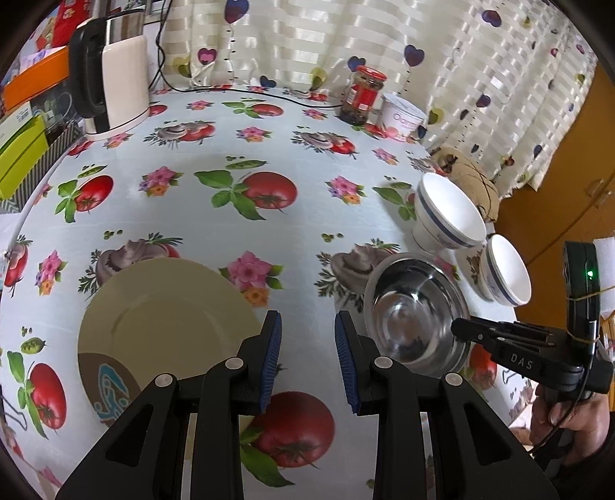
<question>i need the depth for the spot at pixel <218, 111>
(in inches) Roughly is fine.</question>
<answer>about 14 inches</answer>
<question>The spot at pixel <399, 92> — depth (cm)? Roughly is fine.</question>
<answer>about 51 centimeters</answer>
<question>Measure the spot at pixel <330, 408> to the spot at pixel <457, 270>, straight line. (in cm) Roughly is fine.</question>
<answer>about 25 centimeters</answer>
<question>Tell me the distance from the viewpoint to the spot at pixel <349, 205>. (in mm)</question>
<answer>about 294 millimeters</answer>
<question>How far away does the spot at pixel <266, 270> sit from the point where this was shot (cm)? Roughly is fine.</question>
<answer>about 22 centimeters</answer>
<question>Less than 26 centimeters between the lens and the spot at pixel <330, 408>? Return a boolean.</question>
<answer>true</answer>
